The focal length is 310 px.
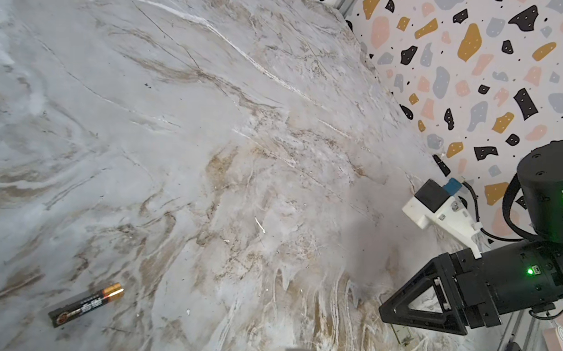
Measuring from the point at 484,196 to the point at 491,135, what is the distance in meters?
0.123

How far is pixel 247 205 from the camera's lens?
32.8cm

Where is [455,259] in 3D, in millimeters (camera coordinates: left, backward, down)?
(-162, -267, 73)

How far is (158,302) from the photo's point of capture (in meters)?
0.235

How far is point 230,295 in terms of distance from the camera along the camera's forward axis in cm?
26.6

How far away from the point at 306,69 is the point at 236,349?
43.2cm

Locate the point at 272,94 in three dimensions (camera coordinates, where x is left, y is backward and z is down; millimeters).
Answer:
(12, -453, -104)

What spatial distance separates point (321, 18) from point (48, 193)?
60.7cm

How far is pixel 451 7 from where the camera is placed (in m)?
0.654

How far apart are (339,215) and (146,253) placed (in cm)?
23.6

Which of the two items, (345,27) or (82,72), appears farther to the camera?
(345,27)

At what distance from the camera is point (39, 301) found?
0.201 metres

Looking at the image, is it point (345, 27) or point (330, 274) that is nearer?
point (330, 274)

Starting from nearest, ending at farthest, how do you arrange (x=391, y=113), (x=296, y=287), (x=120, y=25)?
(x=296, y=287) → (x=120, y=25) → (x=391, y=113)

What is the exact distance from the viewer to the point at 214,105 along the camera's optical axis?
38.1 cm

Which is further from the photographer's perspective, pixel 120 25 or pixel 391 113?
pixel 391 113

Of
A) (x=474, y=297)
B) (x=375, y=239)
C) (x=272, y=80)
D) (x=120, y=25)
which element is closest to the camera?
(x=474, y=297)

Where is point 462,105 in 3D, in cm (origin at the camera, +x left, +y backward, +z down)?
(-39.1, -66.0, -13.7)

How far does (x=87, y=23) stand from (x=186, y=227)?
0.227 m

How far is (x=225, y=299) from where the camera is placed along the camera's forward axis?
0.859 ft

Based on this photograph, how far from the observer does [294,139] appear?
16.78 inches

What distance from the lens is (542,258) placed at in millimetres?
248

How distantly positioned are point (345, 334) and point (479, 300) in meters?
0.132
